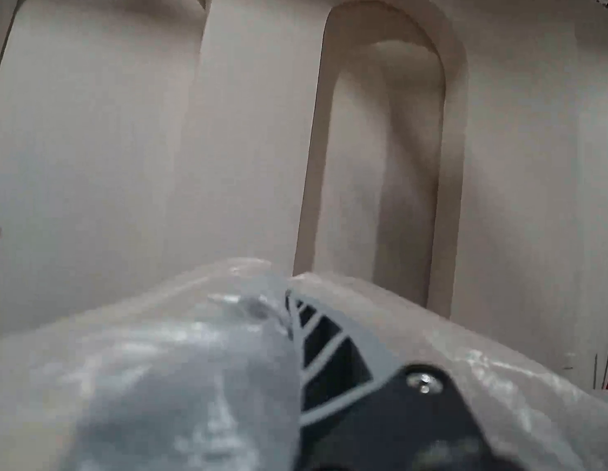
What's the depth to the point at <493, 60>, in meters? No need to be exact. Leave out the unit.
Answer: 1.97
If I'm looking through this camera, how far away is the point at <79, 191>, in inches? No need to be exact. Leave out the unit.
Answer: 59
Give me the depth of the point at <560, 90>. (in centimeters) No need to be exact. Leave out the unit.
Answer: 215
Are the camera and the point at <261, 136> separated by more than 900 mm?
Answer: yes
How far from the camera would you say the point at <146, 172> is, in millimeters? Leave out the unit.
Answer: 1587
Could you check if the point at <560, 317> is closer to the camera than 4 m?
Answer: yes
